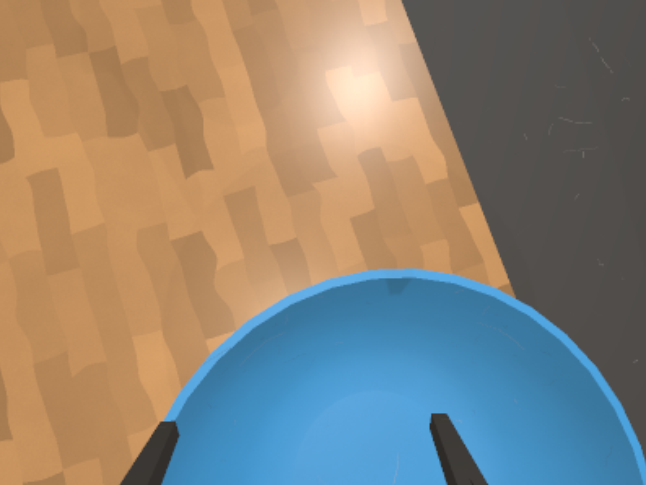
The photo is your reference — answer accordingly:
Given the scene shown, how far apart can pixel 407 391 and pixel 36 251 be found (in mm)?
172

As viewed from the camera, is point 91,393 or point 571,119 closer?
point 91,393

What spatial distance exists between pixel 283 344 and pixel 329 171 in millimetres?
85

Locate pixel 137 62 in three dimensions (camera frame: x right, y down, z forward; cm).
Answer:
(-8.8, -8.4, 17.6)

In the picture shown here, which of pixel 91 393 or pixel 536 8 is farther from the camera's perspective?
pixel 536 8

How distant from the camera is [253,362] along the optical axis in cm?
12.9

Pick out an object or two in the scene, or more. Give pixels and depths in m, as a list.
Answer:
- bowl (358, 451): 0.151 m

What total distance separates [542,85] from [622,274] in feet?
0.35

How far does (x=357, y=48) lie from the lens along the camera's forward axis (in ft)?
0.62

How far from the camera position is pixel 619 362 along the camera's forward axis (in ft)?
0.57

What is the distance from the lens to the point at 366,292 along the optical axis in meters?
0.13

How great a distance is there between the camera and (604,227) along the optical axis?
0.19 meters

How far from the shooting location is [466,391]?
0.507ft

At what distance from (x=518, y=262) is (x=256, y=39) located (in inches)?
6.66

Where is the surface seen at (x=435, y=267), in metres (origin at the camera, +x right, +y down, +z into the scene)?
(0.053, 0.013, 0.173)

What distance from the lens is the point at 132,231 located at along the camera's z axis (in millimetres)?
162

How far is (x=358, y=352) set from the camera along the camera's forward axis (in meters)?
0.15
